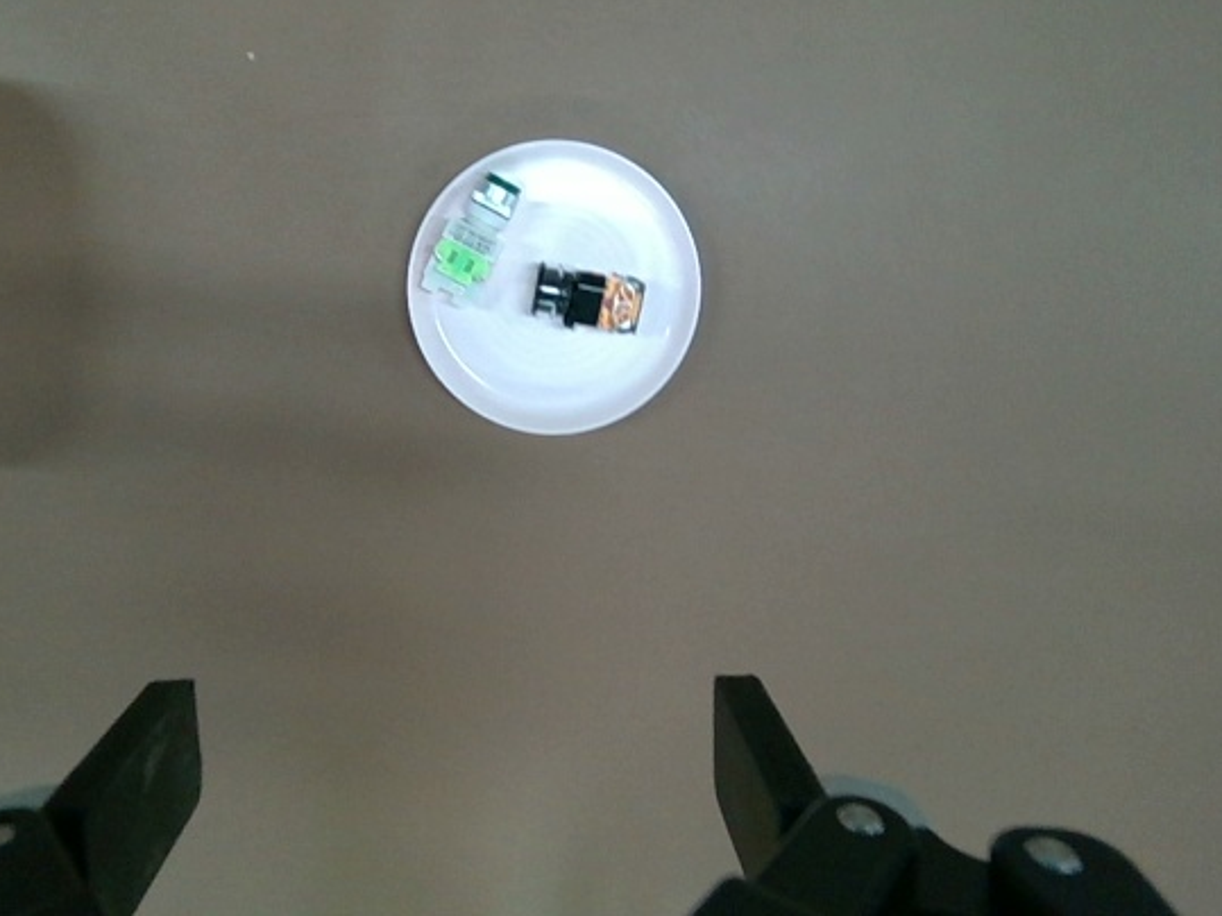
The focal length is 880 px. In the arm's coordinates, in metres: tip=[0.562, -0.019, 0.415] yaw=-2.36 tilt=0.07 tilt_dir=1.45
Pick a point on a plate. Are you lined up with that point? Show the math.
Plate: pixel (545, 377)
Where the gripper would land: (523, 368)
Gap right in the picture ≈ 0.013 m
Gap up in the picture ≈ -0.006 m
Picture right, in the arm's axes = (cos(yaw), sin(yaw)) = (cos(-2.36), sin(-2.36)) = (-0.710, -0.704)
Picture up, in the arm's axes = (-sin(yaw), cos(yaw)) = (0.704, -0.710)
Move = gap right × picture right + gap up × picture up = 0.013 × (-0.710, -0.704) + (-0.006) × (0.704, -0.710) = (-0.013, -0.005) m
Goal = tip + move = (0.562, -0.019) + (-0.013, -0.005) = (0.549, -0.024) m
Distance to move = √((-0.013)² + (-0.005)²) = 0.014 m
Lined up (within 0.02 m)? 0.014 < 0.02, so yes
